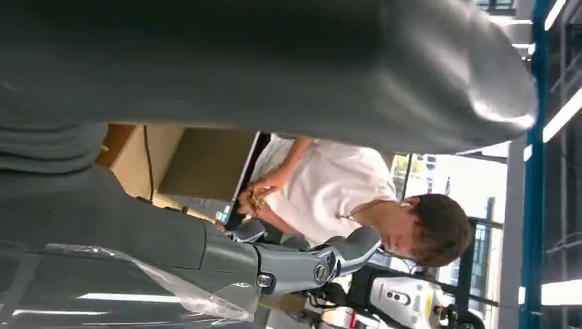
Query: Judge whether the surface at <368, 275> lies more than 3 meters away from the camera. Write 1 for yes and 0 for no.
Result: 0
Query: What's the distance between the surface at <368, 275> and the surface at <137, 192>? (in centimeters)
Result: 147.6 centimeters
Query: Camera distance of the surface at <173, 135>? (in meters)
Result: 0.544 meters
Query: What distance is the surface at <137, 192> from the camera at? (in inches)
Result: 19.4 inches
